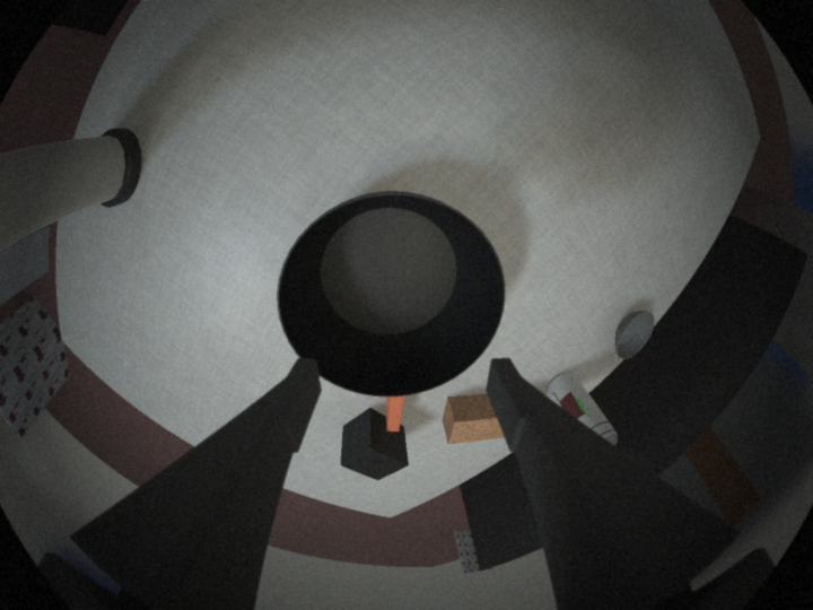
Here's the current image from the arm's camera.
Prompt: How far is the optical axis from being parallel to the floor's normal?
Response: 29 deg

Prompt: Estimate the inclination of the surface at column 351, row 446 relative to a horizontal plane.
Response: 90 deg

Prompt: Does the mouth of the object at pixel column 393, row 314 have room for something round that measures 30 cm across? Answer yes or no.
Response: No

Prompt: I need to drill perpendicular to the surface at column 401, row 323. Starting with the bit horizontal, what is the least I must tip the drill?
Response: 90 deg

